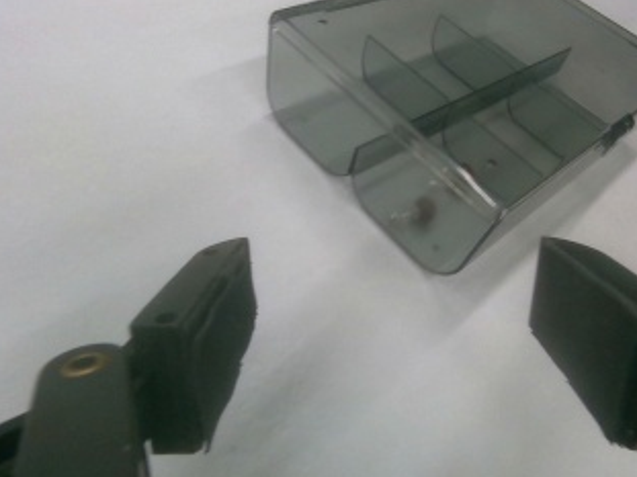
<question>Estimate the real-world distance between the surface at (x=310, y=48) and the surface at (x=269, y=250).
1. 81 mm
2. 164 mm
3. 332 mm</question>
<answer>1</answer>
<question>What's the z-distance of the surface at (x=310, y=48) from the camera?
1. 175 mm
2. 340 mm
3. 90 mm</question>
<answer>1</answer>
<question>From the camera's point of view, which is nearer: the surface at (x=76, y=224) or the surface at (x=414, y=455)?
1. the surface at (x=76, y=224)
2. the surface at (x=414, y=455)</question>
<answer>2</answer>
<question>380 mm — is the surface at (x=476, y=344) closer than that to the camera?
1. No
2. Yes</question>
<answer>2</answer>
<question>If you stretched a string from the surface at (x=76, y=224) straight to the surface at (x=414, y=455), how long would it be?
1. 141 mm
2. 76 mm
3. 40 mm</question>
<answer>1</answer>
<question>Estimate depth: the surface at (x=269, y=250).
1. 121 mm
2. 172 mm
3. 85 mm
4. 60 mm</question>
<answer>2</answer>
<question>How far back from the lens is the surface at (x=562, y=424)?
1. 15 mm
2. 69 mm
3. 32 mm
4. 149 mm</question>
<answer>4</answer>
